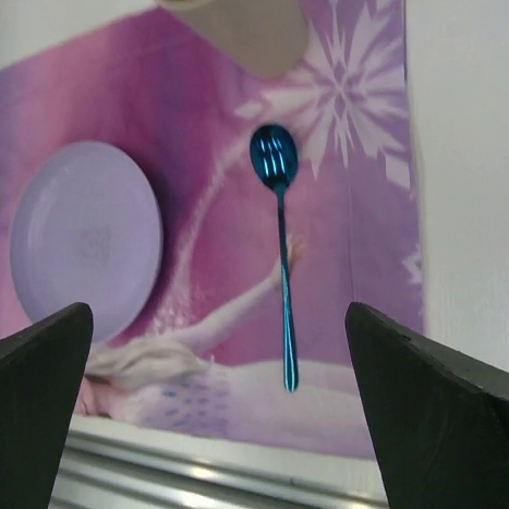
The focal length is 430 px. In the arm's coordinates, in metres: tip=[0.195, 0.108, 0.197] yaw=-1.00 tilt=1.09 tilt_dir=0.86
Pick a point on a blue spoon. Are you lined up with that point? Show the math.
Blue spoon: pixel (274, 149)
Going straight down, the gripper lands at: (345, 311)
Error right in the picture ≈ -0.044 m
Error up in the picture ≈ 0.124 m
Picture right, in the arm's axes = (cos(yaw), sin(yaw)) = (cos(-1.00), sin(-1.00)) = (0.540, -0.841)
Picture up, in the arm's axes = (-sin(yaw), cos(yaw)) = (0.841, 0.540)
Move = error right * picture right + error up * picture up = -0.044 * (0.540, -0.841) + 0.124 * (0.841, 0.540) = (0.081, 0.104) m
Goal = tip + move = (0.195, 0.108) + (0.081, 0.104) = (0.276, 0.212) m
Length of the move = sqrt(0.081^2 + 0.104^2) = 0.132 m
Lined up (within 0.02 m)? 0.132 >= 0.02, so no
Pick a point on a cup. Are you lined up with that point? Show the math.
Cup: pixel (254, 24)
Going straight down, the gripper lands at: (345, 311)
Error right in the picture ≈ -0.033 m
Error up in the picture ≈ 0.189 m
Picture right, in the arm's axes = (cos(yaw), sin(yaw)) = (cos(-1.00), sin(-1.00)) = (0.540, -0.841)
Picture up, in the arm's axes = (-sin(yaw), cos(yaw)) = (0.841, 0.540)
Move = error right * picture right + error up * picture up = -0.033 * (0.540, -0.841) + 0.189 * (0.841, 0.540) = (0.141, 0.130) m
Goal = tip + move = (0.195, 0.108) + (0.141, 0.130) = (0.336, 0.238) m
Length of the move = sqrt(0.141^2 + 0.130^2) = 0.192 m
Lined up (within 0.02 m)? 0.192 >= 0.02, so no
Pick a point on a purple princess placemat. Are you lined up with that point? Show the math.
Purple princess placemat: pixel (137, 84)
Going straight down, the gripper lands at: (345, 311)
Error right in the picture ≈ -0.199 m
Error up in the picture ≈ 0.229 m
Picture right, in the arm's axes = (cos(yaw), sin(yaw)) = (cos(-1.00), sin(-1.00)) = (0.540, -0.841)
Picture up, in the arm's axes = (-sin(yaw), cos(yaw)) = (0.841, 0.540)
Move = error right * picture right + error up * picture up = -0.199 * (0.540, -0.841) + 0.229 * (0.841, 0.540) = (0.085, 0.291) m
Goal = tip + move = (0.195, 0.108) + (0.085, 0.291) = (0.280, 0.399) m
Length of the move = sqrt(0.085^2 + 0.291^2) = 0.303 m
Lined up (within 0.02 m)? 0.303 >= 0.02, so no
